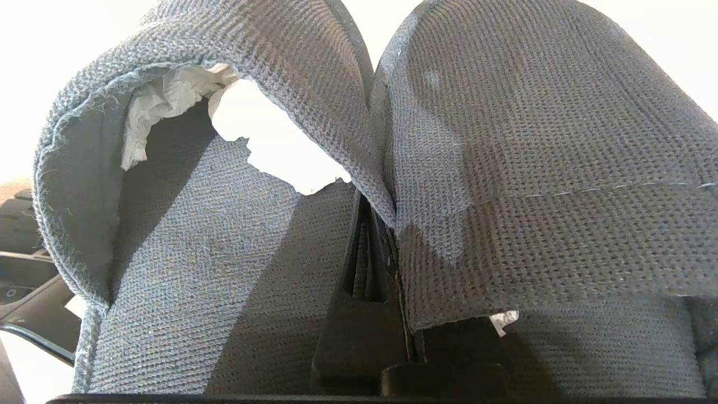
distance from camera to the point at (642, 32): 0.368 metres
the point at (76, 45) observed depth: 0.388 metres
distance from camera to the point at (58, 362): 0.229 metres
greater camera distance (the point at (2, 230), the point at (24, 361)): the point at (2, 230)
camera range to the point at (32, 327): 0.228 metres
